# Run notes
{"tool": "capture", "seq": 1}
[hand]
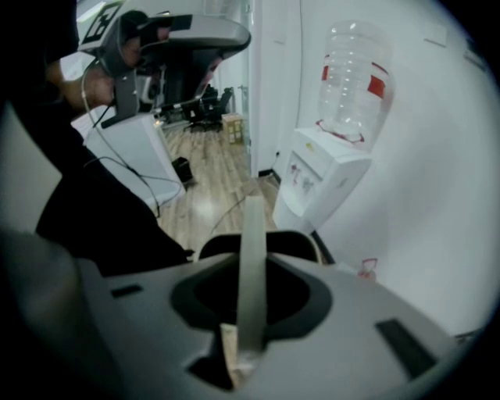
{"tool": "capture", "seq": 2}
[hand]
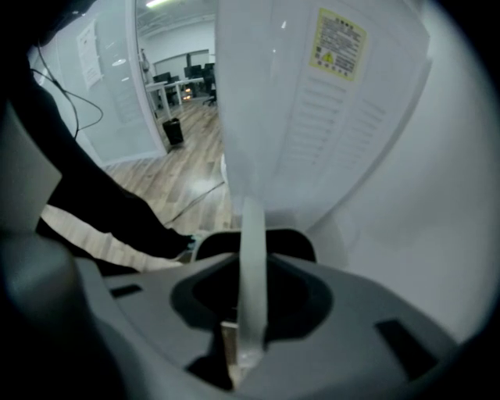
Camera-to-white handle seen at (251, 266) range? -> around 3.6 inches
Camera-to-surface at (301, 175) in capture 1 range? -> around 22.1 inches
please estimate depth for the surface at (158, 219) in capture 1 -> around 42.8 inches
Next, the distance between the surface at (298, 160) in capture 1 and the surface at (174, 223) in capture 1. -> around 48.4 inches
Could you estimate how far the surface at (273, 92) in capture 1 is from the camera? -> around 32.2 inches
